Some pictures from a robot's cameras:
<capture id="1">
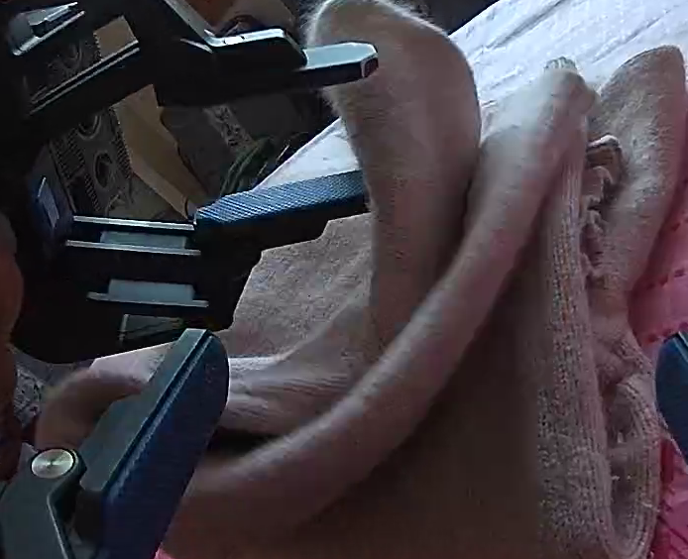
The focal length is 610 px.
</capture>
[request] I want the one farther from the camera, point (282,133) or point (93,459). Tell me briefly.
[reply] The more distant is point (282,133).
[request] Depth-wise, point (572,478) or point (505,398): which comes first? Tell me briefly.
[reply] The closer one is point (572,478).
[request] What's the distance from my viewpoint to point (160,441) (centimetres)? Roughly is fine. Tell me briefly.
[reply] Its depth is about 9 cm.
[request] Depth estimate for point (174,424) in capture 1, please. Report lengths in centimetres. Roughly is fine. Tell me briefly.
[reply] It's about 10 cm away.
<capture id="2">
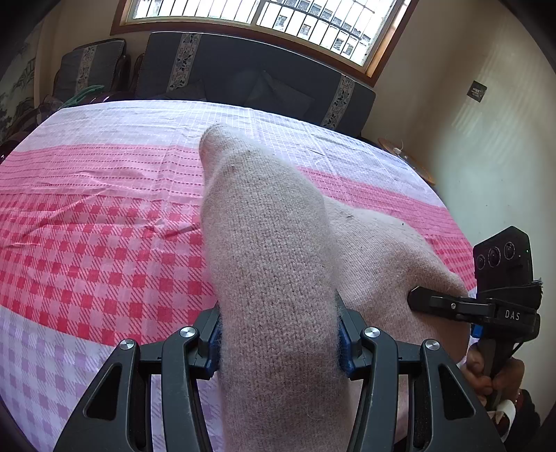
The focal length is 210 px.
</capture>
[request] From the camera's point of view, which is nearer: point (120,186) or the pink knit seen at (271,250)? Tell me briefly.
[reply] Pretty sure it's the pink knit seen at (271,250).
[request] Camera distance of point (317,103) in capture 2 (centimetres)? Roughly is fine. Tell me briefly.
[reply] Close to 114 cm.
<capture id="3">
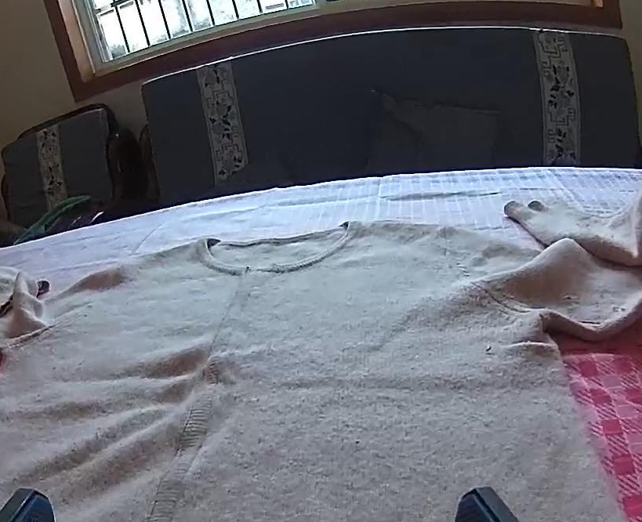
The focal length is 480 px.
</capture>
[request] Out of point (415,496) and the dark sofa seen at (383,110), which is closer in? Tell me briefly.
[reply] Point (415,496) is the nearer one.
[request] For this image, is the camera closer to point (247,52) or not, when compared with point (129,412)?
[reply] no
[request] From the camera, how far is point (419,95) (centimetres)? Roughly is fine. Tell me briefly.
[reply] 128 cm, roughly.
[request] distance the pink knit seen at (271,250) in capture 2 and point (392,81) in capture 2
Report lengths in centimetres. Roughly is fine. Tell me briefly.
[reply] Somewhere around 184 cm.
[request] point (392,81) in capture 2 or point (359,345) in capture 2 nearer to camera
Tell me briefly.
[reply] The closer one is point (359,345) in capture 2.
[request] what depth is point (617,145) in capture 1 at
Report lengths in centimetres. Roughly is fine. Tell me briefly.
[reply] I'd say 19 cm.
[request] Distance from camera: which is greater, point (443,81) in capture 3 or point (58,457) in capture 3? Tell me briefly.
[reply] The more distant is point (443,81) in capture 3.
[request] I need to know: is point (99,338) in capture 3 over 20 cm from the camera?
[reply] yes
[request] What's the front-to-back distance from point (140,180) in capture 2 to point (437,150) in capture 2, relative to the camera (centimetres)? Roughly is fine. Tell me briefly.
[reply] Roughly 105 cm.
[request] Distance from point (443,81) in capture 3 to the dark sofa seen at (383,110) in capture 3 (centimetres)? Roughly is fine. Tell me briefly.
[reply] Around 19 cm.
